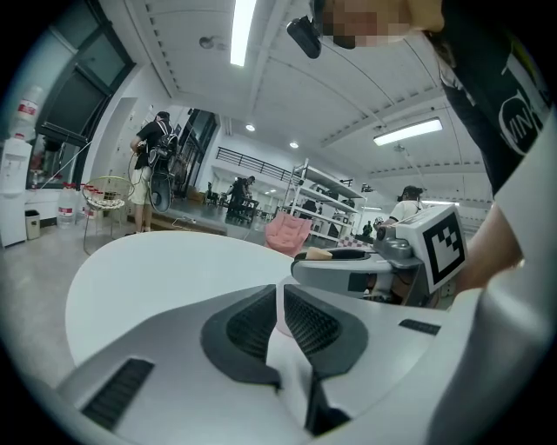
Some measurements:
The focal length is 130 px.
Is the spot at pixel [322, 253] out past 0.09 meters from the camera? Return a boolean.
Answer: true
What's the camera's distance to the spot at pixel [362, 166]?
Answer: 3.38 meters
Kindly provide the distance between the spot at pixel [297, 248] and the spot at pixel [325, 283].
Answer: 1.73 meters
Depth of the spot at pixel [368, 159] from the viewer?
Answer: 2.93 meters
